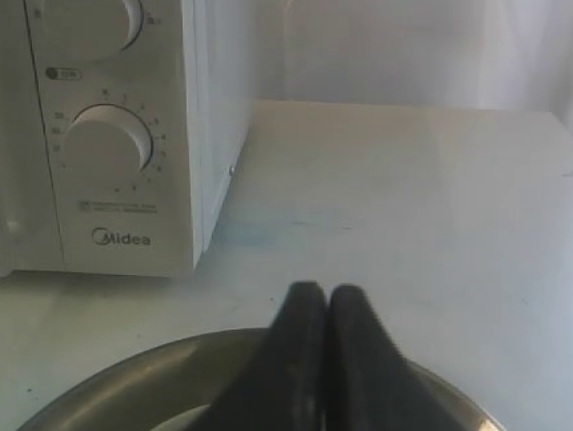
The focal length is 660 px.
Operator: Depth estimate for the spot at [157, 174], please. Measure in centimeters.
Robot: Approx. 38.4 cm.
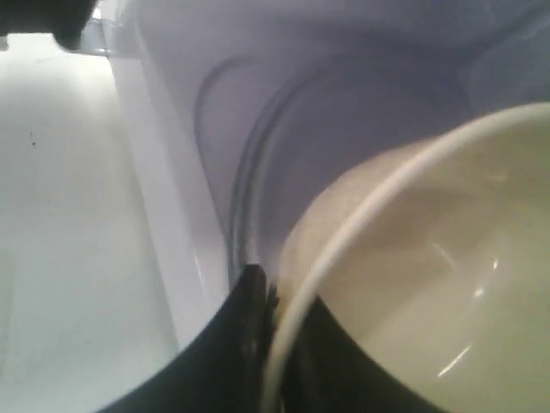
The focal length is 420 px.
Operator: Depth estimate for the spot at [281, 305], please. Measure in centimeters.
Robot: Approx. 9.6 cm.
